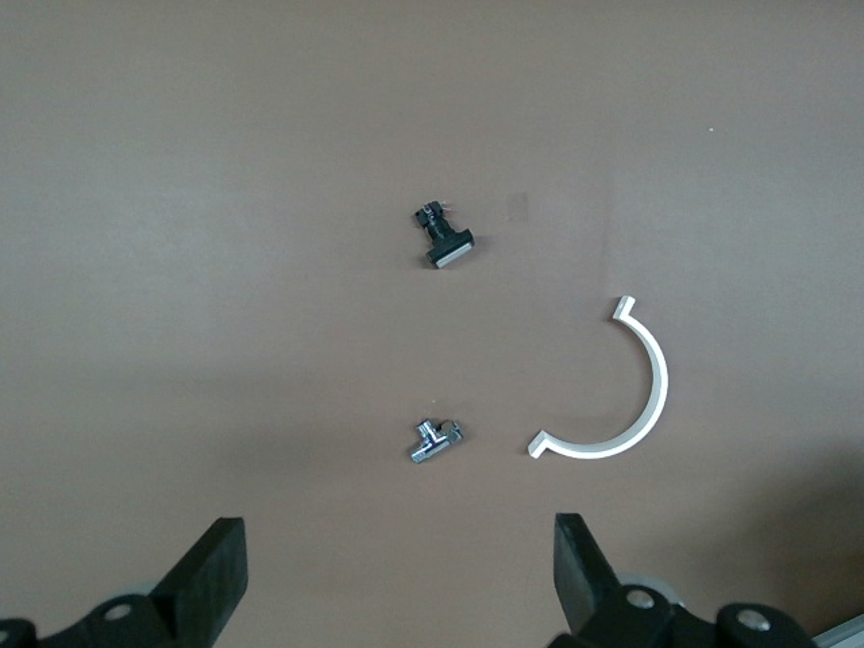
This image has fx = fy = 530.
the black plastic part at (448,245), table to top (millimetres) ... 31
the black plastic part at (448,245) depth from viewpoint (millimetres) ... 522
